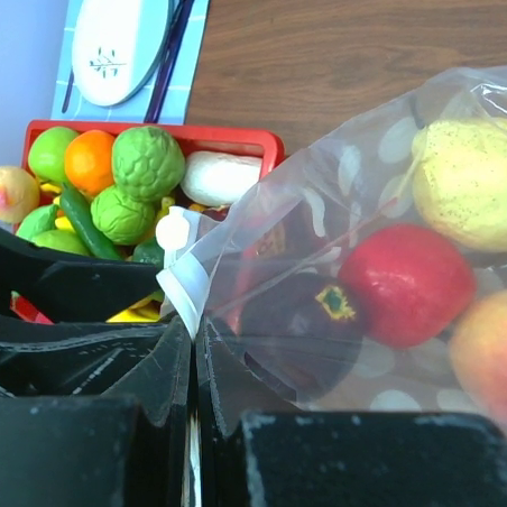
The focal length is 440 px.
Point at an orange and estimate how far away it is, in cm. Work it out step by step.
Position in the image: (89, 153)
Opposite edges: (88, 194), (90, 130)
Size in pixels = √((90 - 88)² + (194 - 130)²) = 64 px
Real size ≈ 7.1 cm
Depth = focal length × real size / size in pixels = 440 × 7.1 / 64 = 48.8 cm
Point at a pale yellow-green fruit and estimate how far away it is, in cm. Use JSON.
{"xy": [482, 168], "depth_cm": 24.0}
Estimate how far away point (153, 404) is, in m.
0.08
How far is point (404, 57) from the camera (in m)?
0.37
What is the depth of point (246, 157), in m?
0.43
